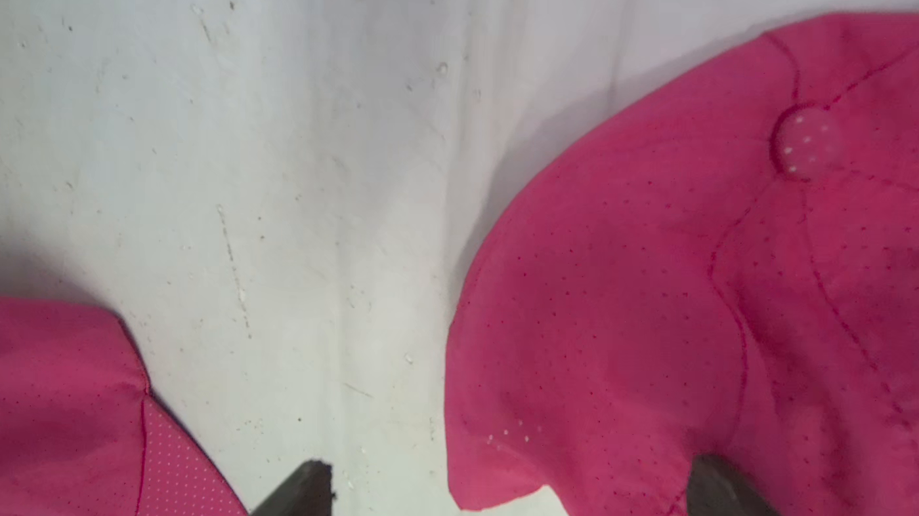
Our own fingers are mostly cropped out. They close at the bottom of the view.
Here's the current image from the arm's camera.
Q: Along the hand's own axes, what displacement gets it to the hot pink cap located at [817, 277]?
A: Right by 7.5cm, up by 3.0cm, forward by 2.9cm.
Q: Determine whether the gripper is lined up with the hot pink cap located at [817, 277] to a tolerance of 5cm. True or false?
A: False.
